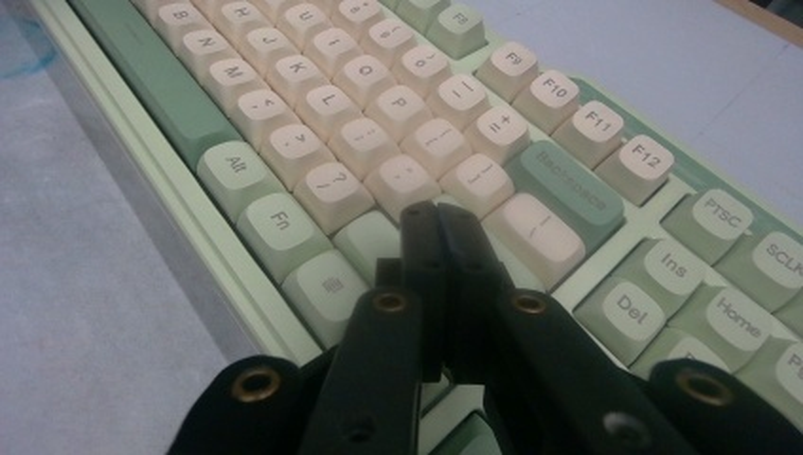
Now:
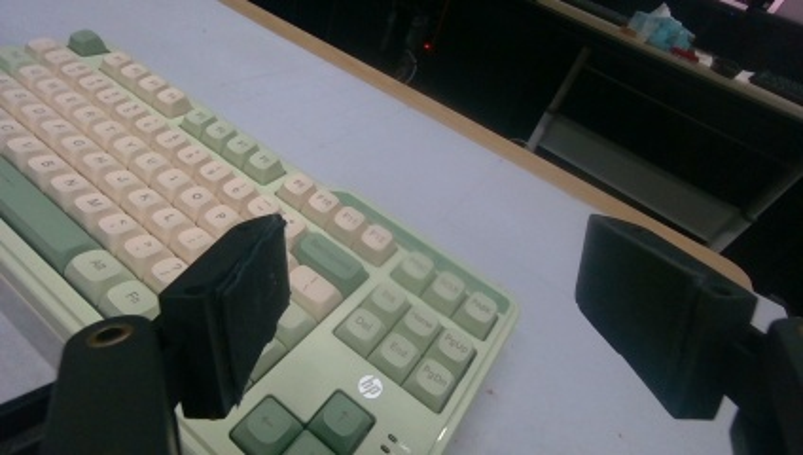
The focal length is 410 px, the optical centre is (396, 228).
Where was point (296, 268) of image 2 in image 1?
[513, 197]
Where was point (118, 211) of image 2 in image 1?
[262, 86]
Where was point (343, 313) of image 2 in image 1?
[588, 282]
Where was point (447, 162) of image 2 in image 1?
[701, 45]
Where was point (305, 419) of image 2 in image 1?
out of view
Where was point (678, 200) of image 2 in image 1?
out of view
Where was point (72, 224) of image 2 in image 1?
[208, 102]
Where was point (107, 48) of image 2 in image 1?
out of view
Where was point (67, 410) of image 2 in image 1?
on the gripper
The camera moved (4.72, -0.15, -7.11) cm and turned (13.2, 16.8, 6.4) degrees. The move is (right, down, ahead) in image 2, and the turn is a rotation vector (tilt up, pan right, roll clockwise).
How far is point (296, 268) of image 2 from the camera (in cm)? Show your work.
In image 1: (513, 197)
Lens distortion: small
Without the rotation = (513, 197) rotated by (-13.2, -16.8, -6.4) degrees = (391, 286)
Parallax in x = 391 - 296 = 95 px
Pixels from centre = 391 - 396 = -5 px
Depth = (focal length * move right - pixels from centre * move ahead) / parallax = (410 * 4.72 - (-5) * (-7.11)) / 95 = (1935.2 - 35.55) / 95 = 1899.65 / 95 = 20.0 cm
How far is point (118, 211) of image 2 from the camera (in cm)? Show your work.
In image 1: (262, 86)
Lens distortion: small
Without the rotation = (262, 86) rotated by (-13.2, -16.8, -6.4) degrees = (109, 196)
Parallax in y = 196 - 211 = -15 px
Pixels from centre = 196 - 228 = -32 px
Depth = (focal length * move down - pixels from centre * move ahead) / parallax = (410 * (-0.15) - (-32) * (-7.11)) / (-15) = (-61.5 - 227.52) / (-15) = -289.02 / (-15) = 19.3 cm
